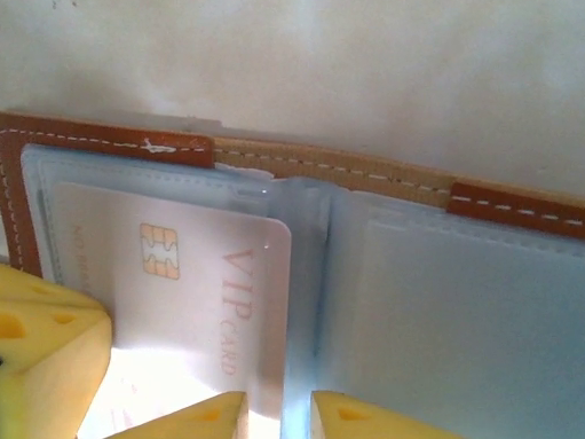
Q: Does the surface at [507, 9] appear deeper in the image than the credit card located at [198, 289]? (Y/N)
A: N
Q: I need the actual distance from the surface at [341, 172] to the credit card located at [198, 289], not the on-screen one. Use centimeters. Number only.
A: 4
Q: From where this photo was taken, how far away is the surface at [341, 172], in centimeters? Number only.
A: 8
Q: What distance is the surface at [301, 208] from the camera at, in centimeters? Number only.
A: 8
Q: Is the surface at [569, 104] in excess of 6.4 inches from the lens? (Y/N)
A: N
